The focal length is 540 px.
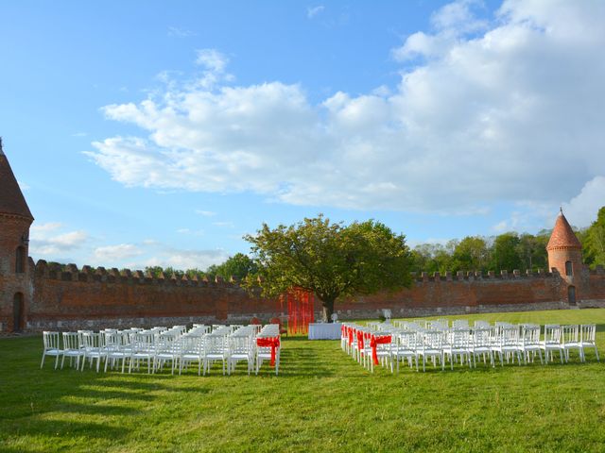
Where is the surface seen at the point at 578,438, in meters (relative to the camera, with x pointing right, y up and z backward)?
(3.06, -2.36, -6.02)

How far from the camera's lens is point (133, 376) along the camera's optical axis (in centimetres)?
1107

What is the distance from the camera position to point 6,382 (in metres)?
10.5

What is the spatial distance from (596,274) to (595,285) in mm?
1032

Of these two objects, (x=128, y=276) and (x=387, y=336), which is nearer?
(x=387, y=336)

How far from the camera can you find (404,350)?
11.3 m

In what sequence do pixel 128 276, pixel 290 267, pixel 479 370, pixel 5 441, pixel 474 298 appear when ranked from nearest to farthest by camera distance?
pixel 5 441 → pixel 479 370 → pixel 290 267 → pixel 128 276 → pixel 474 298

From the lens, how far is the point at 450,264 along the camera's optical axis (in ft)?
227

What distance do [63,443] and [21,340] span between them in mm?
17840

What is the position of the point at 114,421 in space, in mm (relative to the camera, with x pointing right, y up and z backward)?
(-2454, -2553, -7090)

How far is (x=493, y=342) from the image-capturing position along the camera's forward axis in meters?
12.6

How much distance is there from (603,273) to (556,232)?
5.23m

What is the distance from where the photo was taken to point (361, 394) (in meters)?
8.49

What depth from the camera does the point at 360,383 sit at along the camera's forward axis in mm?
9539

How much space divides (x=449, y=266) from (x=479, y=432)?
2554 inches

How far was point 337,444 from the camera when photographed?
5.98 m

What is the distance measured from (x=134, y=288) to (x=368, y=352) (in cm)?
2433

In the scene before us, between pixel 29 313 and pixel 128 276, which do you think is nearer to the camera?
pixel 29 313

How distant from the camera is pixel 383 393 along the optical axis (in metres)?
8.57

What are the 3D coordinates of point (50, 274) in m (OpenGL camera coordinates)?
(-12.91, -2.45, -27.78)

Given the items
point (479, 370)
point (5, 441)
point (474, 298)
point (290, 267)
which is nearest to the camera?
point (5, 441)

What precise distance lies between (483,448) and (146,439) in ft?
12.3

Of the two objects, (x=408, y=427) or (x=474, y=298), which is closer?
(x=408, y=427)
